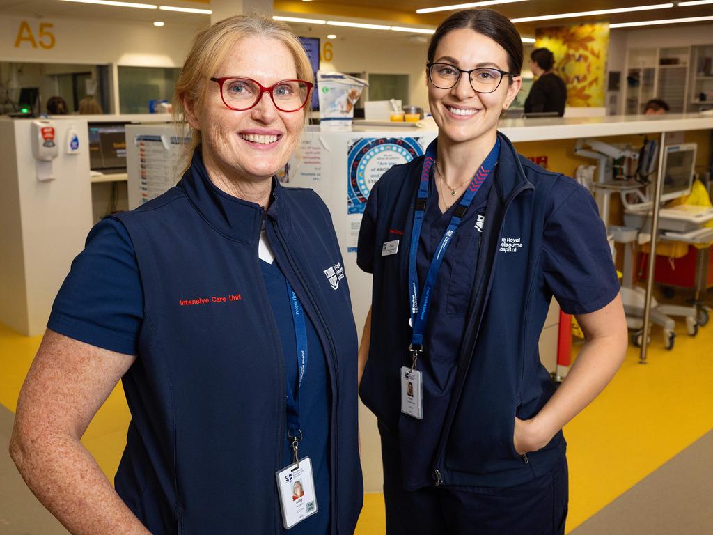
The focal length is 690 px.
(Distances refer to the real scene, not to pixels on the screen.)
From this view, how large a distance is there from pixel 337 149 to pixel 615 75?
1451 centimetres

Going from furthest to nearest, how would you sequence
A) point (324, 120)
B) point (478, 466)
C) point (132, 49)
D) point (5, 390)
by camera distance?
point (132, 49), point (5, 390), point (324, 120), point (478, 466)

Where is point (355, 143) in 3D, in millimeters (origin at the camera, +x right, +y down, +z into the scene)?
(-4, -490, 2727)

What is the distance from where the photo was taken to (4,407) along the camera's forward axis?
12.4ft

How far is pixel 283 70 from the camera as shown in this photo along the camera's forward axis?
1198 millimetres

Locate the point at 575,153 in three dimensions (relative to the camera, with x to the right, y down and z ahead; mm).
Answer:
(1417, -736, 4449)

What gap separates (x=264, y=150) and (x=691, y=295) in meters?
5.86

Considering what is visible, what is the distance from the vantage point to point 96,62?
33.7 ft

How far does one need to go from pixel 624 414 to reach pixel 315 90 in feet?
8.00

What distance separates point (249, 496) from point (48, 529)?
195 cm

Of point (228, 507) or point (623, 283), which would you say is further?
point (623, 283)

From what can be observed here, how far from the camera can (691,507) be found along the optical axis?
2885mm

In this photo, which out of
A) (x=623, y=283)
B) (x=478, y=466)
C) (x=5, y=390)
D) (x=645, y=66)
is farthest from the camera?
(x=645, y=66)

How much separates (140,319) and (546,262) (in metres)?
0.87

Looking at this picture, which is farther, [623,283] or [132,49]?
[132,49]

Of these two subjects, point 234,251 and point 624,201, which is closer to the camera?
point 234,251

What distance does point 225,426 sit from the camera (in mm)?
1092

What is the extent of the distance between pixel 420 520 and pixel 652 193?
13.2ft

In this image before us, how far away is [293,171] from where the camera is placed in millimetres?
2820

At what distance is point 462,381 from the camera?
4.91 ft

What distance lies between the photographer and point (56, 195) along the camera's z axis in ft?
16.7

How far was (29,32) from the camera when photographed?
377 inches

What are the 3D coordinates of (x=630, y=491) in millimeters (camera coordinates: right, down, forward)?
(1204, 983, 3021)
